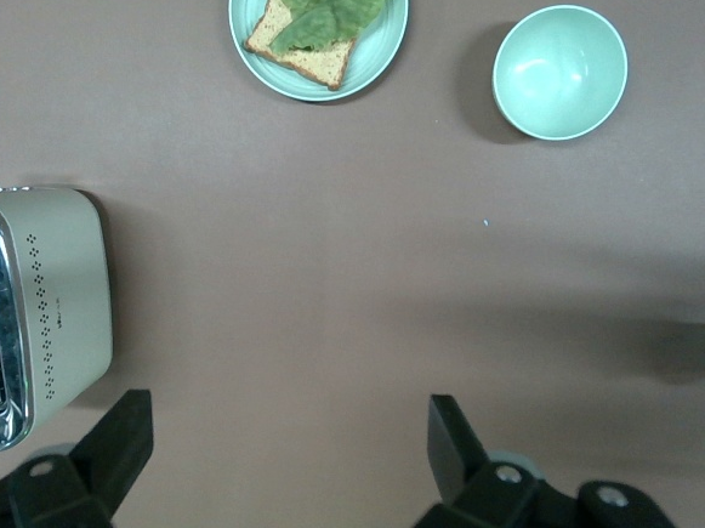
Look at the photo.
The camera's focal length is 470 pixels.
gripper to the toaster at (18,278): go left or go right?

Left

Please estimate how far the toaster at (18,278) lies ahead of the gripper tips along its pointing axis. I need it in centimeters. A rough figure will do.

Approximately 27 centimeters

